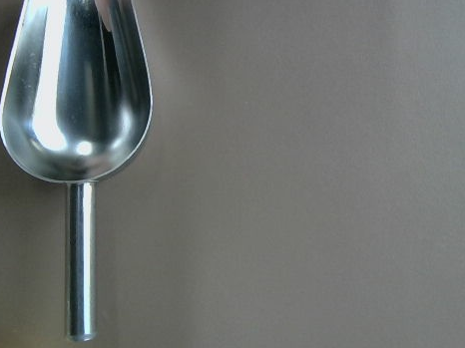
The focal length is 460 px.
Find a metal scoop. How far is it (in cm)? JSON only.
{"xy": [75, 112], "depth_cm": 31.4}
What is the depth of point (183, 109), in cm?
33.2
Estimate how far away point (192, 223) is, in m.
0.332
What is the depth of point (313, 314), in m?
0.330
